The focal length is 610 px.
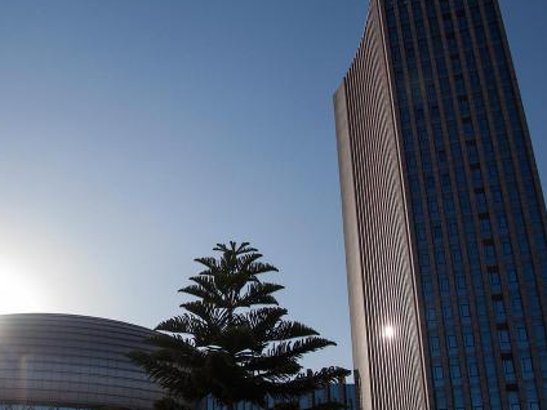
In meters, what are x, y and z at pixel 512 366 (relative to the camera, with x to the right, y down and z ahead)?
(24.16, 16.60, 66.23)

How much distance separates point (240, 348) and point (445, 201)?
59495mm

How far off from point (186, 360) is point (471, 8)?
75.9 metres

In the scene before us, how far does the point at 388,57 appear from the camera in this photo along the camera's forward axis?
81209 mm

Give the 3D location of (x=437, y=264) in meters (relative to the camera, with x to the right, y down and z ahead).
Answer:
(18.14, 6.75, 71.38)

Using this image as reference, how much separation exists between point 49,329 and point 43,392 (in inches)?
343

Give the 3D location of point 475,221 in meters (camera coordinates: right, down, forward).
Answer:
(22.40, 1.84, 72.29)

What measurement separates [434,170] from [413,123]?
6.79 meters

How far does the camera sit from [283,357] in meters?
18.4

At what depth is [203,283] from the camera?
63.3 ft

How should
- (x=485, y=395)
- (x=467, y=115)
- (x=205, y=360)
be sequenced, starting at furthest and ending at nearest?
(x=467, y=115), (x=485, y=395), (x=205, y=360)

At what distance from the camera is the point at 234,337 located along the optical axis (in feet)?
57.6

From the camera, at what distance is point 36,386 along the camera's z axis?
63.3 m

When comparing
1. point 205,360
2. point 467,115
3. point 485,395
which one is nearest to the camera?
point 205,360

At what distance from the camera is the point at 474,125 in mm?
76301

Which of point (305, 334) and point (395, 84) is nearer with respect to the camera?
point (305, 334)

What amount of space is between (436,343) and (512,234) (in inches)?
588

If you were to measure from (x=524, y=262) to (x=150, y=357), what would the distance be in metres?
60.9

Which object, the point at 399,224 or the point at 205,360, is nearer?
the point at 205,360

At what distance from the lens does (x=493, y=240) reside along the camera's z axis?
71504 millimetres

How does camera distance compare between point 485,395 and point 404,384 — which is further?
point 404,384

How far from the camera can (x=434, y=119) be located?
77353 millimetres

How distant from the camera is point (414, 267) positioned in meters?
71.2
